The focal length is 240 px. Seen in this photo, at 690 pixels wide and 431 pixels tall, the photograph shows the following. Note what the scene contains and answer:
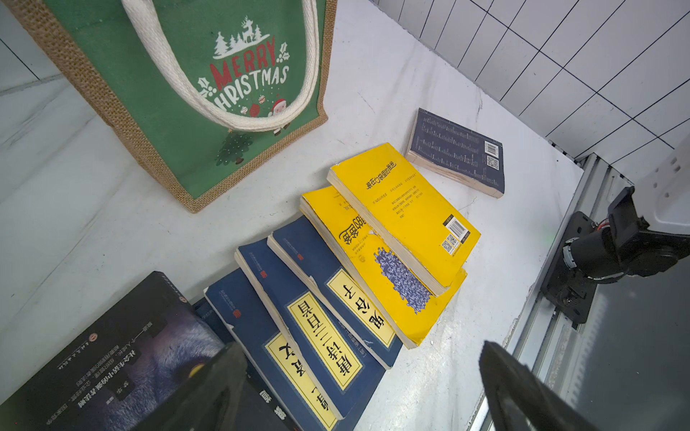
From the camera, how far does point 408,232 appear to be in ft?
1.032

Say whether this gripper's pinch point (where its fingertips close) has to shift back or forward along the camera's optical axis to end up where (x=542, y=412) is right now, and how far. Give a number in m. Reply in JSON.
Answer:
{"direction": "back", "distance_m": 0.033}

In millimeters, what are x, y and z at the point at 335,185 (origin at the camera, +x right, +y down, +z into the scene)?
(-30, -39, 330)

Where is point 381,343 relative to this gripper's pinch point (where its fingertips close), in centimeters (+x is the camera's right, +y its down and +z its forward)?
(2.6, 7.5, 16.0)

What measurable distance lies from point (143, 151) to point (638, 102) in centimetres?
78.9

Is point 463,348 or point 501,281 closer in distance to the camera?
point 463,348

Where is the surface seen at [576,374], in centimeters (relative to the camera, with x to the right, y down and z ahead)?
(29.7, 20.1, 32.8)

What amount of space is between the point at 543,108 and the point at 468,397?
61.3 cm

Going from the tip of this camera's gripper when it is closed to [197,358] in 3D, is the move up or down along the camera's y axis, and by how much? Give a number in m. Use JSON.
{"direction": "down", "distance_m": 0.065}

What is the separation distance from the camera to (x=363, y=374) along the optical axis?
241mm

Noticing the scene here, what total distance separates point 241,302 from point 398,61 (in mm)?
546

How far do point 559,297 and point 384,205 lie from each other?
0.958 ft

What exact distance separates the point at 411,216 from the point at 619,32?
51.5cm

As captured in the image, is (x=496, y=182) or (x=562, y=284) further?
(x=496, y=182)

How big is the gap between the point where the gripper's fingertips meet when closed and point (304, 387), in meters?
0.168

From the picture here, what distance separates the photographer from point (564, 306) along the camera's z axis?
0.355 metres

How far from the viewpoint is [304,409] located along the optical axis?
0.213 m

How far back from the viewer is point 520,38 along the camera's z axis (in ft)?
1.761

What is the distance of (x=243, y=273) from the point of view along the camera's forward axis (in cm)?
25.6

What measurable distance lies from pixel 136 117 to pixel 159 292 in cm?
14.3

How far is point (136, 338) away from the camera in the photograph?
211 mm

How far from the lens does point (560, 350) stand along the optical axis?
0.339 metres

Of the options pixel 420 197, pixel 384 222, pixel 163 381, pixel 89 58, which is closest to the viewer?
pixel 89 58

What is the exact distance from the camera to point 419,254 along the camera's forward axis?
11.87 inches

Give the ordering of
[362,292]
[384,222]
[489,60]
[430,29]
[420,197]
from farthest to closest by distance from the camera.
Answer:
1. [430,29]
2. [489,60]
3. [420,197]
4. [384,222]
5. [362,292]

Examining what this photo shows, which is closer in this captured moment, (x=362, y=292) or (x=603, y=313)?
(x=362, y=292)

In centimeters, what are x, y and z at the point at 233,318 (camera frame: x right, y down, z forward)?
(-11.9, 9.1, 23.2)
